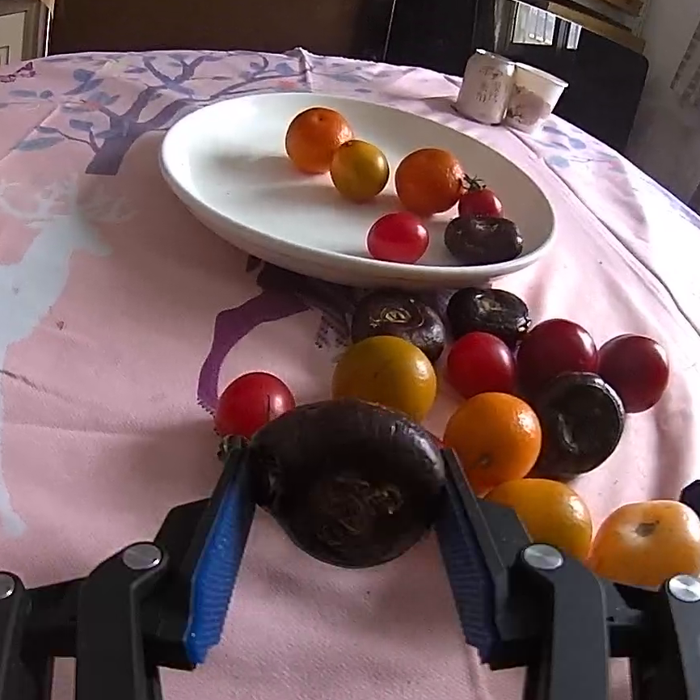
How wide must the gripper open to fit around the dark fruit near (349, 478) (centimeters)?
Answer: About 4.4 cm
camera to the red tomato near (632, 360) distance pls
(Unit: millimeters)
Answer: About 205 mm
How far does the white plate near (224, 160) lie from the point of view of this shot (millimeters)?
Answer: About 316 mm
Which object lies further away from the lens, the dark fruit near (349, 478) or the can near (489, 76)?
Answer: The can
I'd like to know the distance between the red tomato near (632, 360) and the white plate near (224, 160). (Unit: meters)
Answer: About 0.276 m
